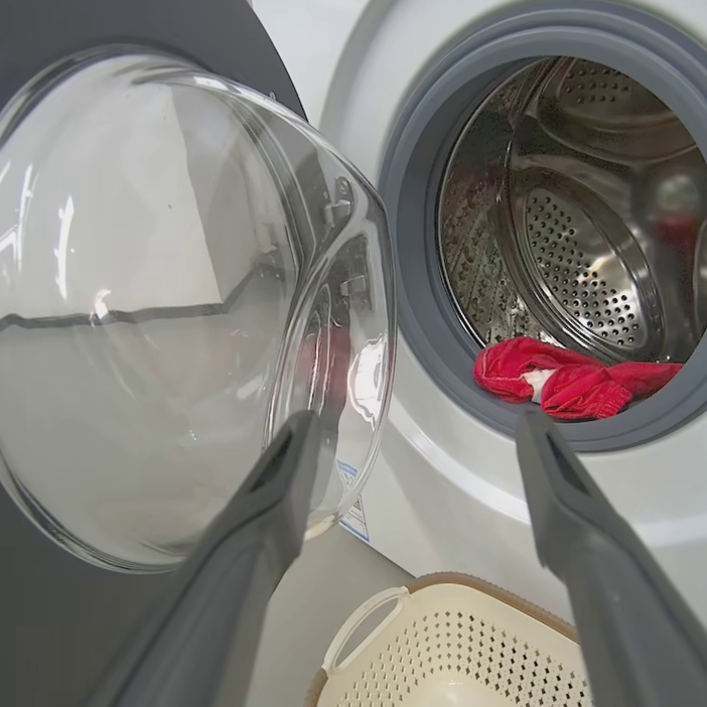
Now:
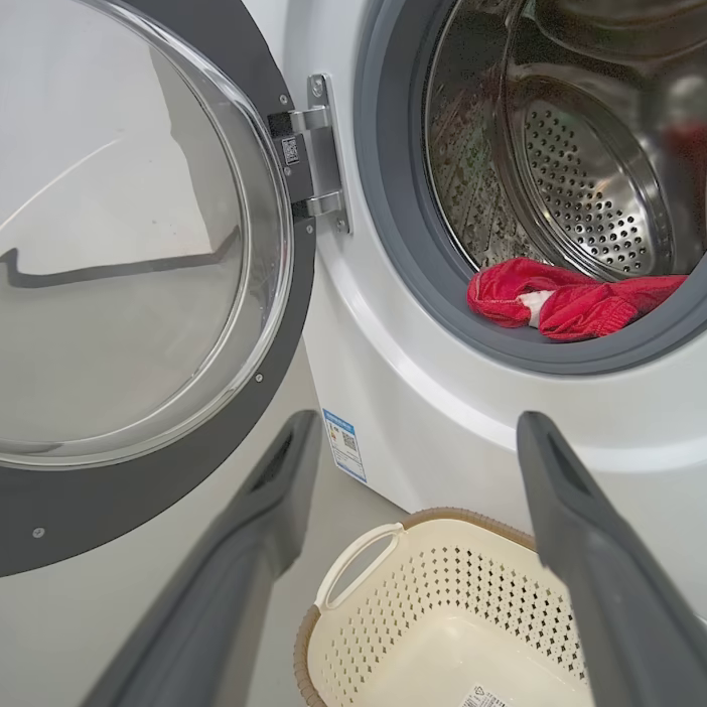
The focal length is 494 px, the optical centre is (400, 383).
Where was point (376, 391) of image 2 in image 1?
[384, 454]
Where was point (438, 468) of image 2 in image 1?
[442, 532]
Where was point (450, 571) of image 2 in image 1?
[452, 636]
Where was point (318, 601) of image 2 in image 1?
[326, 665]
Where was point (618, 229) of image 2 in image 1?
[612, 305]
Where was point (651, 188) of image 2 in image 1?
[642, 271]
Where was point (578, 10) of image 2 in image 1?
[576, 113]
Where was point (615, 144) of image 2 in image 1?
[609, 231]
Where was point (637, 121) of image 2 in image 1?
[629, 211]
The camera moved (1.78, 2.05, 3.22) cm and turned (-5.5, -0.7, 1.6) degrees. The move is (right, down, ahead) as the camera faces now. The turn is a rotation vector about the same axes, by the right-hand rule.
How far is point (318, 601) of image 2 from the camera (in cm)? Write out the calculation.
Same point in image 1: (326, 665)
Lens distortion: small
Without the rotation = (326, 665) rotated by (5.5, 0.7, -1.6) degrees = (342, 607)
Disparity in x = 342 - 318 = 24 px
Pixels from centre = 342 - 400 = -58 px
Depth = (focal length * move right - pixels from centre * move ahead) / disparity = (494 * 1.78 - (-58) * 3.22) / 24 = (879.32 - (-186.76)) / 24 = 1066.08 / 24 = 44.4 cm
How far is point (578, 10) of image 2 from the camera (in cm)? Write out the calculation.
Same point in image 1: (576, 113)
Lens distortion: too large to triangulate
Depth by eye ~ 59.0 cm
